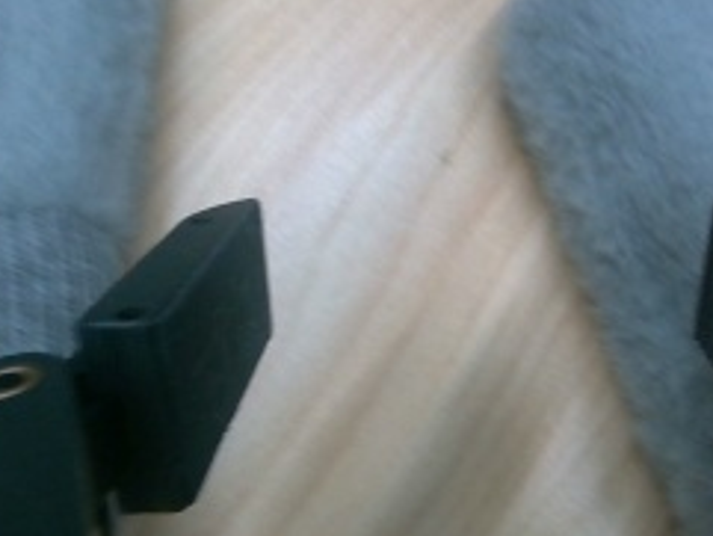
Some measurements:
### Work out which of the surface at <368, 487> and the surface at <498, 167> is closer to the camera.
surface at <368, 487>

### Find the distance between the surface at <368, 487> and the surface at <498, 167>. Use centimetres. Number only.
8.1

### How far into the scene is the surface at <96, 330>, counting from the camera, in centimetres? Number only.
7.4

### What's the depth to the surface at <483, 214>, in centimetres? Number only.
15.2

